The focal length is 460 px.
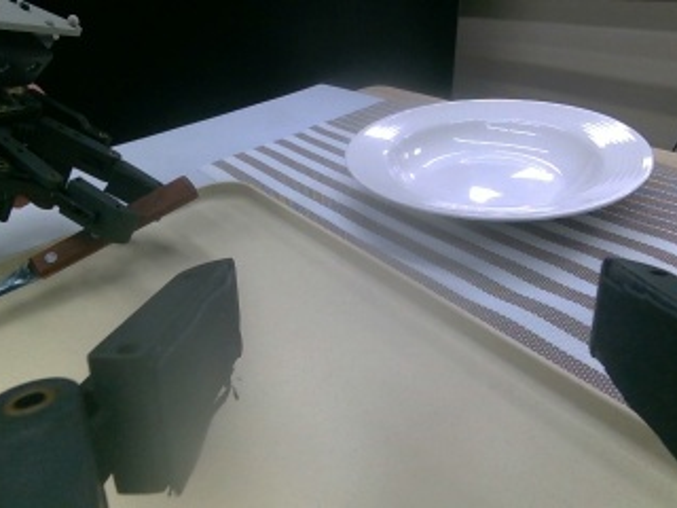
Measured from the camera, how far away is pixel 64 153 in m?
0.299

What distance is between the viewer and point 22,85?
288mm

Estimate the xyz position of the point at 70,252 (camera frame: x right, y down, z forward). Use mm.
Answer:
(-156, -1, 281)

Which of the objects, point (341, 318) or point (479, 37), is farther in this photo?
point (479, 37)

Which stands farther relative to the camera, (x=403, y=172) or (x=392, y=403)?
(x=403, y=172)

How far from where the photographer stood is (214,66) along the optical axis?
32.10 inches

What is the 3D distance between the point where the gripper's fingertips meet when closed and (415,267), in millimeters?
165

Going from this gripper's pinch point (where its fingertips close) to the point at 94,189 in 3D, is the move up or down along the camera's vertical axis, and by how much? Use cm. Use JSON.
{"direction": "up", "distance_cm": 4.3}

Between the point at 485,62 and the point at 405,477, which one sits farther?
the point at 485,62

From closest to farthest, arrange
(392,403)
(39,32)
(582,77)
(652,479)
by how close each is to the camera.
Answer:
1. (652,479)
2. (392,403)
3. (39,32)
4. (582,77)

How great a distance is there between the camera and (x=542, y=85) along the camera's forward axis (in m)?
1.432

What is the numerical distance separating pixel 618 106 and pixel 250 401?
1481 millimetres

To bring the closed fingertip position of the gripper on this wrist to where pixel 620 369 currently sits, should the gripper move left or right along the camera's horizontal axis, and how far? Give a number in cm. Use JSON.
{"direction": "right", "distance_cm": 3.6}

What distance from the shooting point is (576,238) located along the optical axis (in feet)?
0.918

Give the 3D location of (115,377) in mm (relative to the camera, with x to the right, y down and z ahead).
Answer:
(-30, 17, 64)

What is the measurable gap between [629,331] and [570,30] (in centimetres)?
153.2

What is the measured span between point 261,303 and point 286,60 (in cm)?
76.7

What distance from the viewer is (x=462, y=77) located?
1.631 m

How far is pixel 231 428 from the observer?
193mm

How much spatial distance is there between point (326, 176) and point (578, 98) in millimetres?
1305

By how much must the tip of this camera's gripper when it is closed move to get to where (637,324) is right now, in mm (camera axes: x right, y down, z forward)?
(36, 6, -34)

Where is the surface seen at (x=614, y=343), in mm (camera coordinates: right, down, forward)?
(53, 17, 84)

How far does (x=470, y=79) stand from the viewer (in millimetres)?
1610

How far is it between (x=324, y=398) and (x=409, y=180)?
198mm

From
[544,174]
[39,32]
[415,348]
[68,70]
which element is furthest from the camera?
[68,70]

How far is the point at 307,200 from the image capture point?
36.2 centimetres
